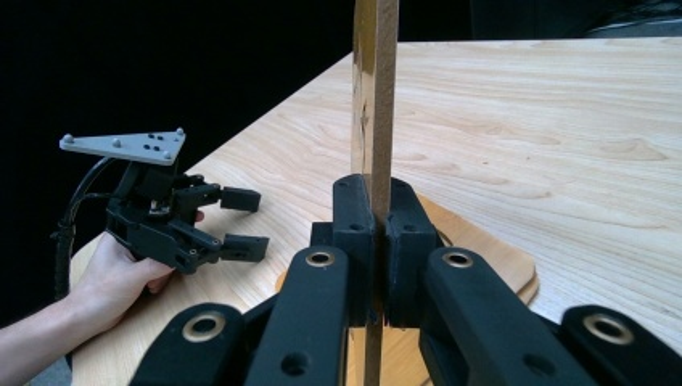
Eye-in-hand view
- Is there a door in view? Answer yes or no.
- No.
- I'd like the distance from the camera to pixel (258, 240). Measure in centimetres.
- 30.7 cm.
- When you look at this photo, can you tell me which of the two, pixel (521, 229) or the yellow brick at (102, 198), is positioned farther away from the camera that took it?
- The camera can't see the yellow brick from here.
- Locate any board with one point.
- (375, 97)
